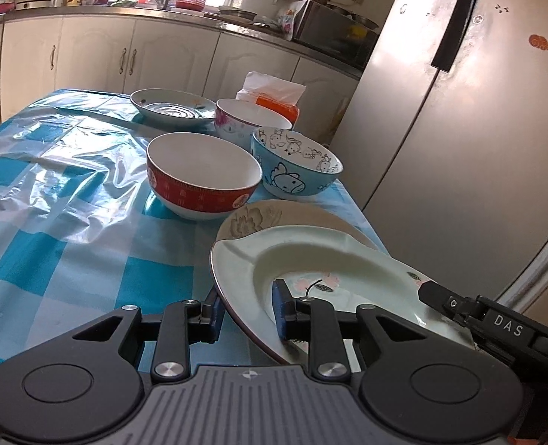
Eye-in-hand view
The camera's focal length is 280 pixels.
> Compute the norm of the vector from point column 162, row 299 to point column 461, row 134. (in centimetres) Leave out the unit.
69.7
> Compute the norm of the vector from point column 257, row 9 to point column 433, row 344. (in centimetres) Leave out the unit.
167.9
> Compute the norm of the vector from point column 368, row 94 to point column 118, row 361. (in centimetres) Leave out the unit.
104.3
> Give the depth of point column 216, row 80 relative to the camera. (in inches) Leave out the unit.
44.0
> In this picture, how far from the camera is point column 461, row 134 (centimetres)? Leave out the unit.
55.9
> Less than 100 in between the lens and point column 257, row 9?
yes
